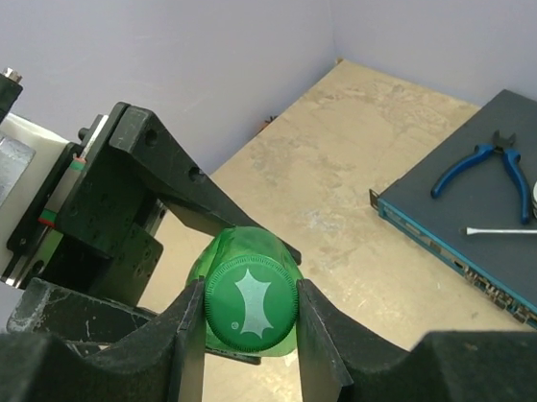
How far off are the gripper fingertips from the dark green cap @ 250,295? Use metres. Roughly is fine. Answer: 0.02 m
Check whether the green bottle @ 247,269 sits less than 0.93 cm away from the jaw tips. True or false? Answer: false
